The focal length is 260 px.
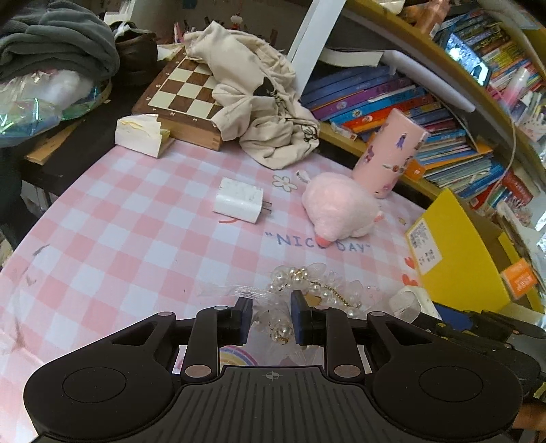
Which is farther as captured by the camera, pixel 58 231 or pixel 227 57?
pixel 227 57

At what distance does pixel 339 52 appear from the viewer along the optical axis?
0.381 meters

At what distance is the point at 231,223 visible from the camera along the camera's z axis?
0.923ft

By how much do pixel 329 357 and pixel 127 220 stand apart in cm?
23.8

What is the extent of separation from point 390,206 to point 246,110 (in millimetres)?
326

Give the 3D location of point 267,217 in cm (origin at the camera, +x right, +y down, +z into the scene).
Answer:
(-0.8, -2.2, 31.0)

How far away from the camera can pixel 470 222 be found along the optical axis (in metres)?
0.277

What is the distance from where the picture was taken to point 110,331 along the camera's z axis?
0.518 ft

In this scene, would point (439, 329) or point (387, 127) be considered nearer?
point (439, 329)

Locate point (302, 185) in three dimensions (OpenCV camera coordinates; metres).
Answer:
(0.044, -0.078, 0.390)

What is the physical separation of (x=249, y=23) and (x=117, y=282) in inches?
28.16

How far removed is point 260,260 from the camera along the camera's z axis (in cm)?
26.2

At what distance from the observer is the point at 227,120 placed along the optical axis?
0.986 feet

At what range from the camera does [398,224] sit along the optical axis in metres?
0.430

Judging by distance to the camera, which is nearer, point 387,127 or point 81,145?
point 81,145

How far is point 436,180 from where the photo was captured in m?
0.578

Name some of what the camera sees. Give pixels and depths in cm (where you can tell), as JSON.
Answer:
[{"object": "pink checked cloth", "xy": [137, 232], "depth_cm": 22.6}, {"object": "torn white box", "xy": [140, 135], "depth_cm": 28.7}, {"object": "pearl hair accessory", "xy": [307, 286]}, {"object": "pink plush toy", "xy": [338, 206], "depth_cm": 27.7}, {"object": "chessboard", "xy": [177, 95], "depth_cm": 32.3}, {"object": "beige garment", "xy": [259, 109], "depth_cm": 34.2}]

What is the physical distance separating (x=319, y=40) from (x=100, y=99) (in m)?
0.368
